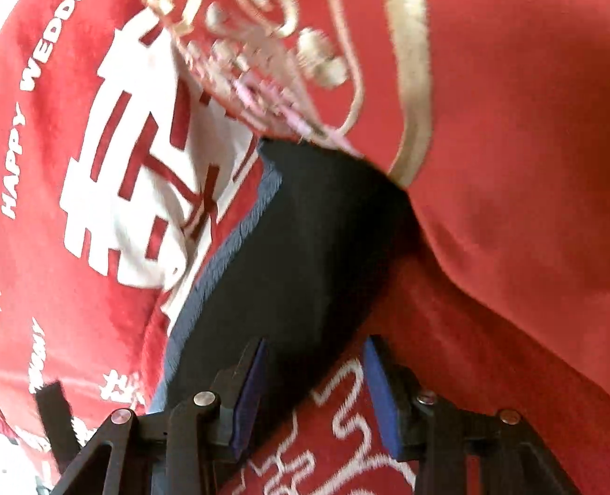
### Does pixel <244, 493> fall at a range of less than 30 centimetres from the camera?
yep

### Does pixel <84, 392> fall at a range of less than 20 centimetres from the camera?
nope

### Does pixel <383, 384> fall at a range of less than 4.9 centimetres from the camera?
nope

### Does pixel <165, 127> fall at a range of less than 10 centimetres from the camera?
nope

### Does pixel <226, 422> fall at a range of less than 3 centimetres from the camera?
nope

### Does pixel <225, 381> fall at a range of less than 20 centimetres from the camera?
yep

